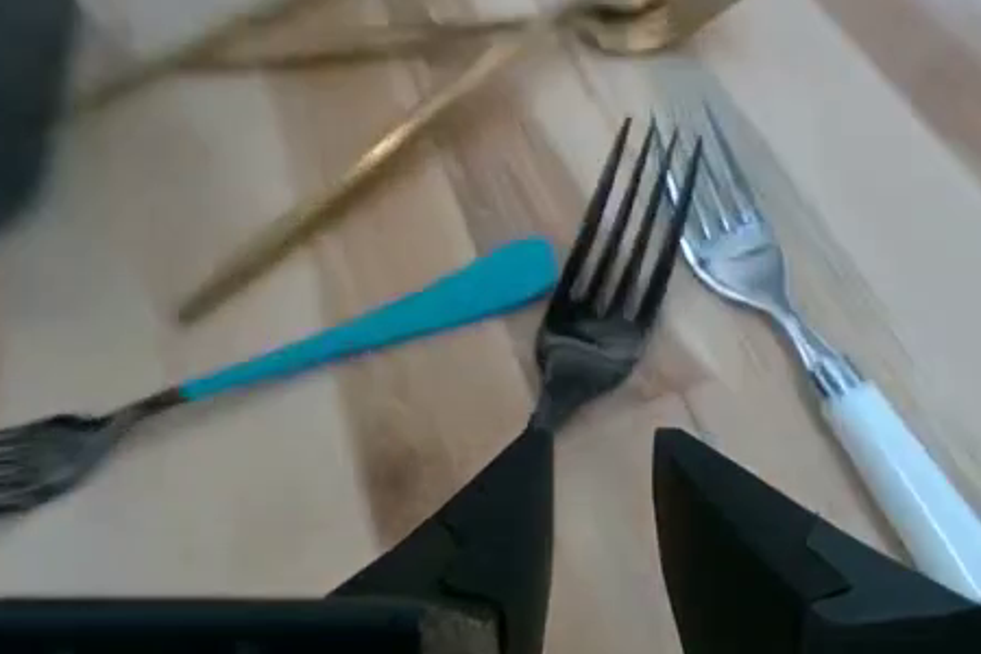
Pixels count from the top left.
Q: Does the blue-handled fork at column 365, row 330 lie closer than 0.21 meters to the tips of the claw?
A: Yes
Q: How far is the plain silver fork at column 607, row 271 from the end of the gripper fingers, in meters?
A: 0.08
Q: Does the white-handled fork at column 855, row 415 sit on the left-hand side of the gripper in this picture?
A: No
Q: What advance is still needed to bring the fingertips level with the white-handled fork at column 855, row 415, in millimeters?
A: 42
